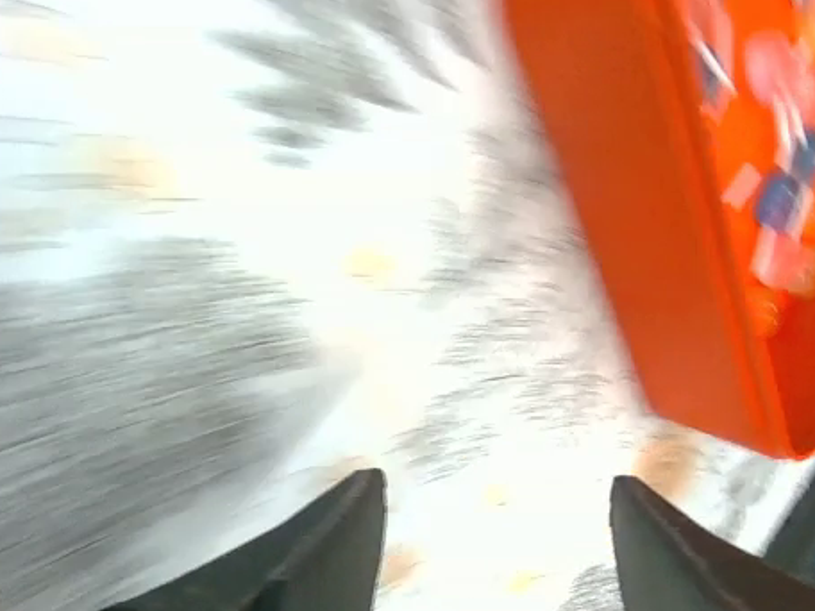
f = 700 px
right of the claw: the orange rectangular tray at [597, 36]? Yes.
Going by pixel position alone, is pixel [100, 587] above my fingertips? No.
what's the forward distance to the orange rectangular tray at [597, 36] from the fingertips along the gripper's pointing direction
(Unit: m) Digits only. 0.096
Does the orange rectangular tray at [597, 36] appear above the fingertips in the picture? Yes.
